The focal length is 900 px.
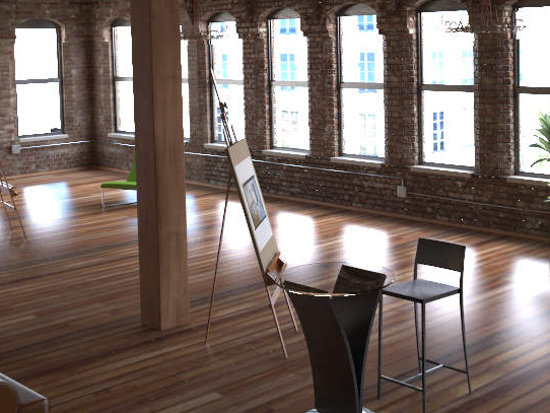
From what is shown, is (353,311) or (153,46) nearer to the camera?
(353,311)

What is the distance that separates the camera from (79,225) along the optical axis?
12.0 metres

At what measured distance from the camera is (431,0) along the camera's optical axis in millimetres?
11061

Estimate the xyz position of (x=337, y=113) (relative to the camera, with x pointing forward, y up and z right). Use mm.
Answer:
(12612, 1313, 878)

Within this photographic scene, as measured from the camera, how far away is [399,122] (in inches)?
456

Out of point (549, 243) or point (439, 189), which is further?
point (439, 189)

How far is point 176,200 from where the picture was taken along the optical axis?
7.50 metres

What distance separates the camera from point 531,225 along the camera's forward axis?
33.8 feet

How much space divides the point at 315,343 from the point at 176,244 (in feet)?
7.58

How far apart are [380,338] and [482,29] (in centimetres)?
302

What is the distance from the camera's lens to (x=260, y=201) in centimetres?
719

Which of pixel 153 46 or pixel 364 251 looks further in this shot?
pixel 364 251

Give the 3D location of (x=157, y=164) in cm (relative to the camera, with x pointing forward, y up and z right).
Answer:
(734, 34, -94)

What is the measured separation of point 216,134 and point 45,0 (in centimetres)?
439

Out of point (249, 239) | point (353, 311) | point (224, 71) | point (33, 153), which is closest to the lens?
point (353, 311)

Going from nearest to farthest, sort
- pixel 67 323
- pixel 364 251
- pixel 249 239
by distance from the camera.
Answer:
1. pixel 67 323
2. pixel 364 251
3. pixel 249 239

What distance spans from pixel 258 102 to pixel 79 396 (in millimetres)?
7955

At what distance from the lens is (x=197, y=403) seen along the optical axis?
6.08 metres

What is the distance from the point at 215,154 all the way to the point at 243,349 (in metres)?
7.82

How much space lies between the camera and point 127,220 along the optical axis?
12219mm

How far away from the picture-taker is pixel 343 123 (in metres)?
12.6

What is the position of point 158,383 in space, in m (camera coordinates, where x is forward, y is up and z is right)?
(6.47, -1.20, -0.79)

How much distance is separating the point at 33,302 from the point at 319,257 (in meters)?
2.98
